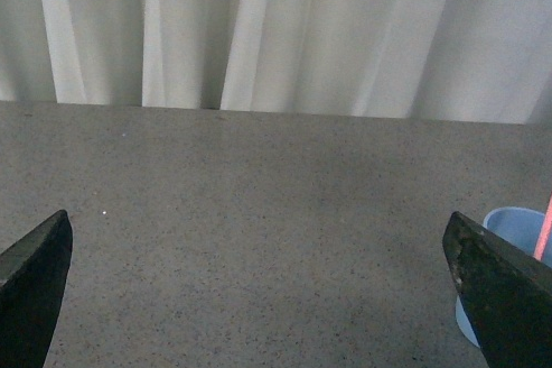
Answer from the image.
How much farther forward along the approach axis is the blue cup than the fingertips in cm? A rough figure will do. Digits only.
Answer:
19
Test item: indicate whether the blue cup is located left or right of the gripper.
Answer:
right
